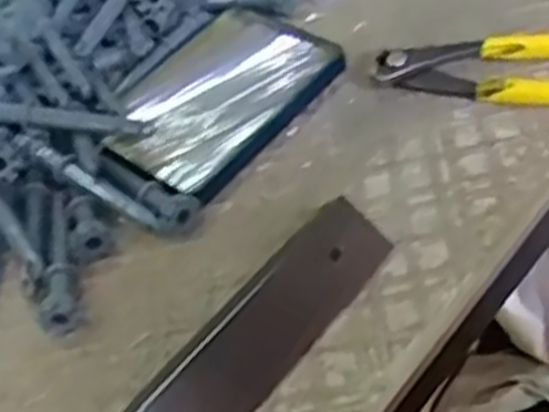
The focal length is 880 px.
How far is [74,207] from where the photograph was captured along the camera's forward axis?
47.0cm

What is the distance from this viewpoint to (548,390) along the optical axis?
0.925 metres

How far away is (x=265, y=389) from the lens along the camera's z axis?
384mm

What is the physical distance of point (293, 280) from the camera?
1.297 ft

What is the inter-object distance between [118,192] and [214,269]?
0.070m

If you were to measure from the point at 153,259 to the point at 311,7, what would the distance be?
19.7 centimetres

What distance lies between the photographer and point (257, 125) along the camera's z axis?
51.2 cm

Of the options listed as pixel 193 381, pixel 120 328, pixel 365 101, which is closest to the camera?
pixel 193 381

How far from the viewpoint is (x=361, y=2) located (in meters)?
0.535

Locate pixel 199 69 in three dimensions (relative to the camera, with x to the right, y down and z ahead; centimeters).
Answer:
(-4.8, -9.0, 58.8)

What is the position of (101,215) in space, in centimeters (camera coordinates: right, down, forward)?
(-8.8, 0.5, 46.2)

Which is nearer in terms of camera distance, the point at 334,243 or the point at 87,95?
the point at 334,243

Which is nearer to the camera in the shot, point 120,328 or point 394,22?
point 120,328

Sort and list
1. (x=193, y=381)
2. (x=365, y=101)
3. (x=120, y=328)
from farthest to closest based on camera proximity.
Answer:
(x=365, y=101) > (x=120, y=328) > (x=193, y=381)

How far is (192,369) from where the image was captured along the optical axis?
0.376 metres

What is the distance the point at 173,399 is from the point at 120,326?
70 millimetres

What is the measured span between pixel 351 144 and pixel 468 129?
63 mm

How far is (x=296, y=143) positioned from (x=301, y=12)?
11.2 centimetres

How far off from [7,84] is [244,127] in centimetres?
13.2

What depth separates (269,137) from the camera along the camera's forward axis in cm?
48.5

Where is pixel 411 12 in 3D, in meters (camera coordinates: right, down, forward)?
(0.081, -0.115, 0.517)

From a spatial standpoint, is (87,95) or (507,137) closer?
(507,137)

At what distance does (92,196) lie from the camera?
46.8 centimetres
